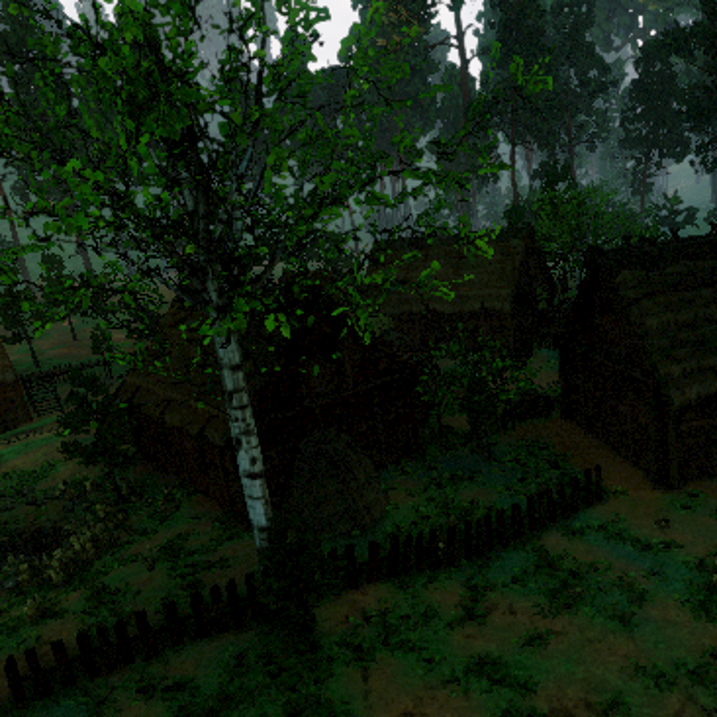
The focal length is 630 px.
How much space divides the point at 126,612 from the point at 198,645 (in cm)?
302

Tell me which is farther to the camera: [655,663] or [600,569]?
[600,569]

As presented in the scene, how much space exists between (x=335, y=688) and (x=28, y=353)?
5913 cm

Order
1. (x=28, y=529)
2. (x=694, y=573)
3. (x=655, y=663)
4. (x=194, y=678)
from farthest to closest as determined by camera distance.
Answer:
(x=28, y=529)
(x=694, y=573)
(x=194, y=678)
(x=655, y=663)

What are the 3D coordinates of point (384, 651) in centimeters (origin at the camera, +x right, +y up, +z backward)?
(69, -689, -1449)

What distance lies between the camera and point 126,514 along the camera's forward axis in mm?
27543

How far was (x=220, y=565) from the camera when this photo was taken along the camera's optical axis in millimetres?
18971

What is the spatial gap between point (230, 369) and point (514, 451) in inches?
564

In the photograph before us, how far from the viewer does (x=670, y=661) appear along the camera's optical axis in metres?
13.0

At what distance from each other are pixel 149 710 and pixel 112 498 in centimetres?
1769

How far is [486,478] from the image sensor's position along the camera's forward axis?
23597 mm

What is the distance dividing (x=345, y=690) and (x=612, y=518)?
10.4 m

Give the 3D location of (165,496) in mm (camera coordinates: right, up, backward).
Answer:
(-8106, -6020, -28018)

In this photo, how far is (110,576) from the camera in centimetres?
1966

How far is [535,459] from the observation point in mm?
24227

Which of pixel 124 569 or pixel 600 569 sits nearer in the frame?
pixel 600 569

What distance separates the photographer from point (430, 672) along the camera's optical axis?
1383cm

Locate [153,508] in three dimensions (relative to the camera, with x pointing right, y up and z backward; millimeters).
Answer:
(-8401, -6370, -27380)

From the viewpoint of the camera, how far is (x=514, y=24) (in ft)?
221

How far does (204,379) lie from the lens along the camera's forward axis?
25.5 m

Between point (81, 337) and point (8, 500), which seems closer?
point (8, 500)

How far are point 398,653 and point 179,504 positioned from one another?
1447cm

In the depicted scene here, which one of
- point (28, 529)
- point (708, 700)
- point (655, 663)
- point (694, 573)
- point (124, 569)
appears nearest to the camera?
point (708, 700)
